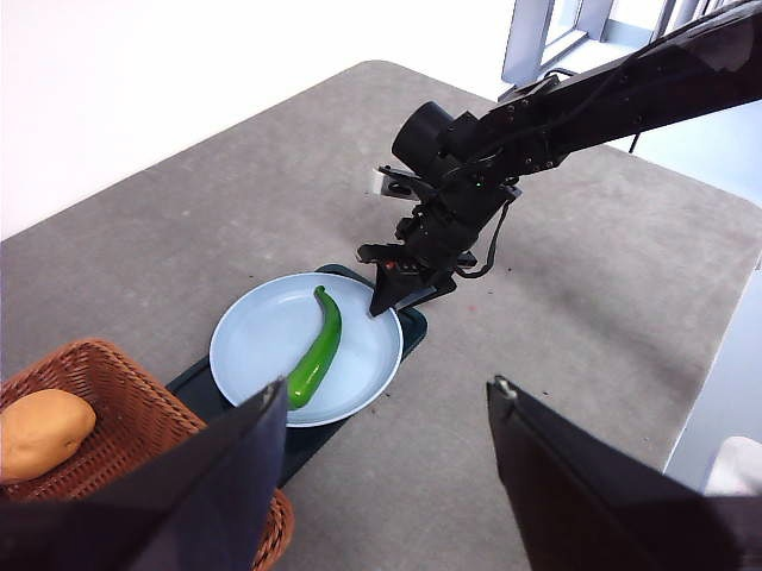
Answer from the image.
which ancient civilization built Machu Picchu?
The Inca built Machu Picchu in the 15th century.
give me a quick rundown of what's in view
A curved green pepper sits on a pale blue plate, which rests on a dark tray. To the left is a brown woven basket with a tan-orange potato-like item in it. A black robot arm reaches in from the upper right, and dark gripper fingers show at the bottom edge.
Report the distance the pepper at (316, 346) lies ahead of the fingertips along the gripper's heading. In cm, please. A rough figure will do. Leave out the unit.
40
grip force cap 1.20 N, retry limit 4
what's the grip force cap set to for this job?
1.20 N
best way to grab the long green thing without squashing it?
Light grip around its middle.
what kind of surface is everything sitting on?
It's a grey tabletop with a mottled, concrete-like look.
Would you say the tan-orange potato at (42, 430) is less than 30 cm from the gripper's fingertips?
nope
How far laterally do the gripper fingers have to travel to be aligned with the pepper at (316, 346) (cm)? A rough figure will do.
left: 8
